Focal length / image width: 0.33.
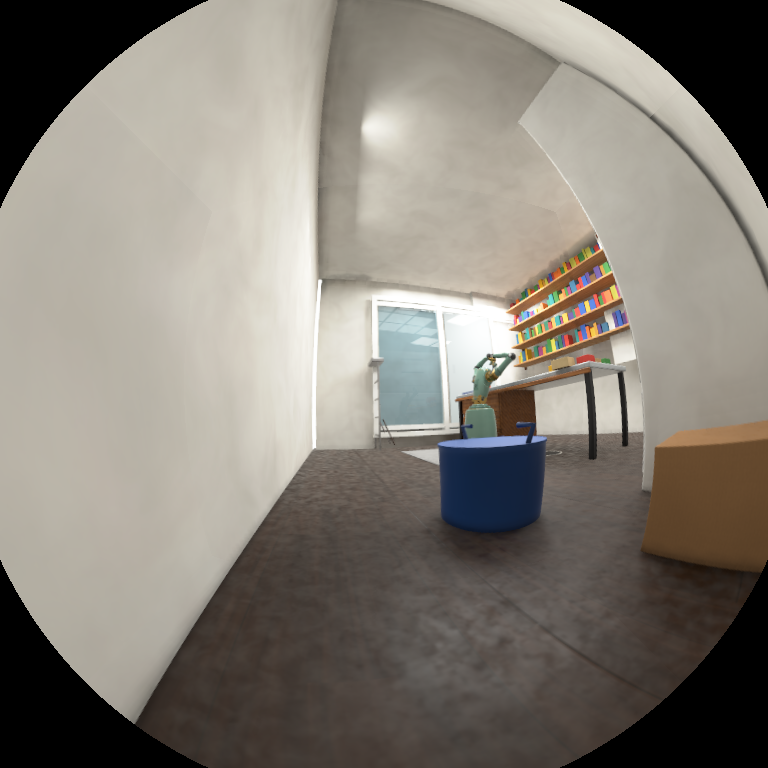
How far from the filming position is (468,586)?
423 mm

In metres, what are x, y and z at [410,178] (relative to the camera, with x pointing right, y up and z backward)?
(0.282, 2.184, -2.079)

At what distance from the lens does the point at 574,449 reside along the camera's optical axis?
202.1 cm

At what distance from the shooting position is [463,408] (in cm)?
353.2

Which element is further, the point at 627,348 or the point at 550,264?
the point at 550,264

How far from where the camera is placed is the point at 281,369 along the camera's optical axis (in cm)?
135.7

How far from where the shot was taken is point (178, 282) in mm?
317

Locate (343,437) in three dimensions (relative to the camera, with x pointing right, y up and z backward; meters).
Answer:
(-0.614, -0.811, -3.769)

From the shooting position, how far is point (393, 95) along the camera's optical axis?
109.0 centimetres

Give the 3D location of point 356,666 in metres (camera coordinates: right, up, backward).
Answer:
(-0.042, -0.428, -0.211)

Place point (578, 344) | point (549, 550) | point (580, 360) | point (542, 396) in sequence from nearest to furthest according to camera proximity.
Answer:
point (549, 550) < point (580, 360) < point (578, 344) < point (542, 396)

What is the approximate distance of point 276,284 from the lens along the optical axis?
108.8 cm

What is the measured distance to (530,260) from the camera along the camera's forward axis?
132.47 inches

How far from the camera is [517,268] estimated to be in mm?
3649

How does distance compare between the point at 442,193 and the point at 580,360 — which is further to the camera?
the point at 442,193

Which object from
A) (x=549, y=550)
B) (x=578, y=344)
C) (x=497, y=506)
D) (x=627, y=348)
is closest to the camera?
(x=549, y=550)

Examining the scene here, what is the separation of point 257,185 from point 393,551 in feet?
3.988

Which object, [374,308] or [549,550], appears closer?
[549,550]

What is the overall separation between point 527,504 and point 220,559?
91.0 cm

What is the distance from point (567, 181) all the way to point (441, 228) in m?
2.234

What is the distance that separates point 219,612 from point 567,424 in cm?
482.9

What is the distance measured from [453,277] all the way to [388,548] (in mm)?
4381

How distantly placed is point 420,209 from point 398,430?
3178 millimetres
